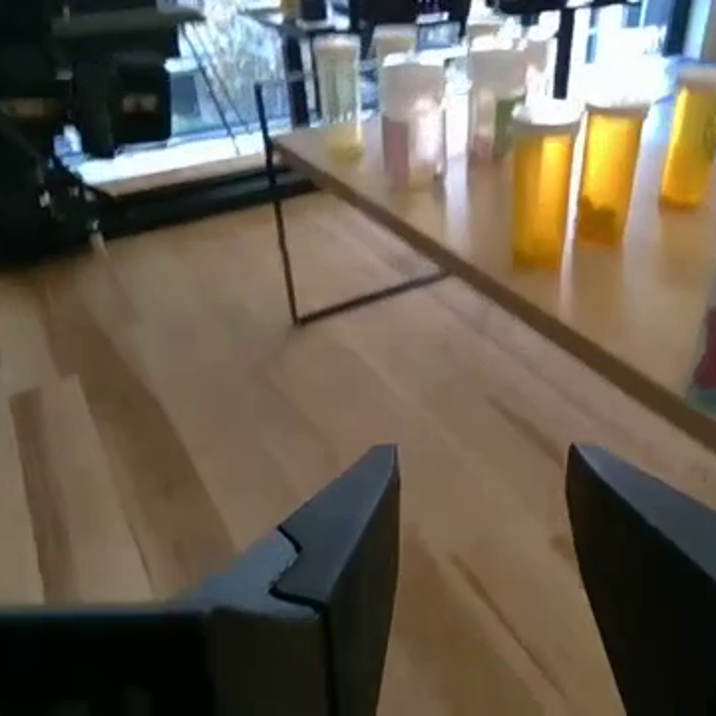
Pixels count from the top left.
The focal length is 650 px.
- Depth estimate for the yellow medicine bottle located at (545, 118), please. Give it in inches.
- ~9.1 inches.
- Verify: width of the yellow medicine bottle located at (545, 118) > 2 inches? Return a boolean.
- False
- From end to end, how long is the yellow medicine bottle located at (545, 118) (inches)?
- ~2.5 inches.
